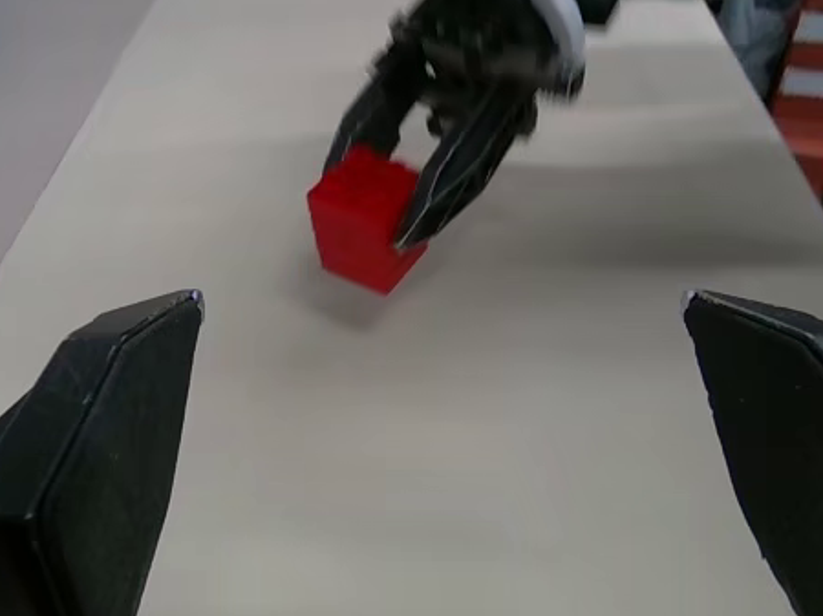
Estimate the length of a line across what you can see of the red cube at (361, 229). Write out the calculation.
Actual size ≈ 5.4 cm
Edges: (338, 277), (396, 161)
Size in pixels = sqrt((396 - 338)^2 + (277 - 161)^2) = 130 px
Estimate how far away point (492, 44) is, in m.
0.26
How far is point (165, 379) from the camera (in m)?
0.09
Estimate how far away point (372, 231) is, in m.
0.27
